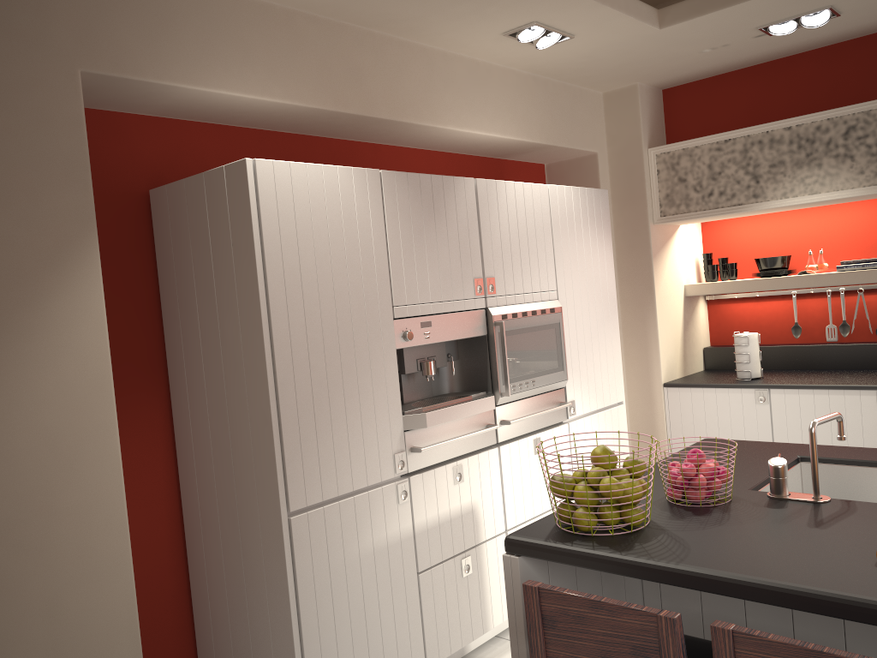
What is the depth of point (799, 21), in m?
3.968
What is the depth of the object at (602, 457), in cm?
219.3
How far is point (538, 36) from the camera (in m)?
3.831
